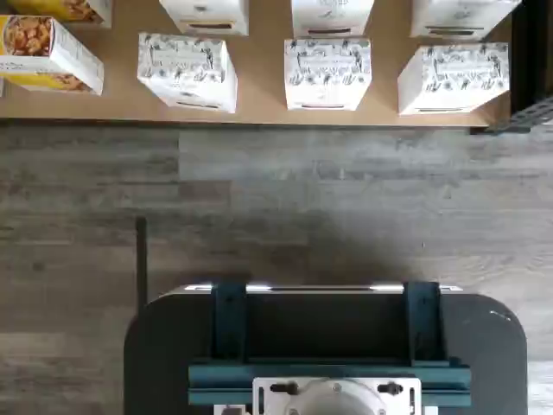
Measured from the camera, the farther of the spot at <57, 227> and the spot at <466, 329> is the spot at <57, 227>.
The spot at <225, 252> appears at a camera distance of 98 cm.
The straight-line distance between the spot at <353, 50> and the spot at <169, 143> is 42 cm.
The spot at <382, 170> lies at roughly 98 cm from the camera.
The spot at <353, 50> has a depth from the camera of 73 cm.
Along the camera's viewing axis, the spot at <169, 143> is 99 cm out.
